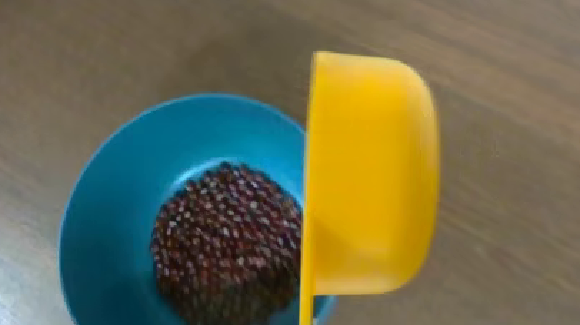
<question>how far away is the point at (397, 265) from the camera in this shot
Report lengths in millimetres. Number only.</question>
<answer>104</answer>
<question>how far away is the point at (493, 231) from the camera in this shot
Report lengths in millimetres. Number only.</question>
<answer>327</answer>
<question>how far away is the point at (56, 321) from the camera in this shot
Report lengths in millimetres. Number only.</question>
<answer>366</answer>
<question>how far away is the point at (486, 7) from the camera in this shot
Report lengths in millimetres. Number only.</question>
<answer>383</answer>
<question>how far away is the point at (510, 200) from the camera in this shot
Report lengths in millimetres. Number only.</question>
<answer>332</answer>
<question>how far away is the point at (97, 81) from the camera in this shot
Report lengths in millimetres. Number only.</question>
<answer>430</answer>
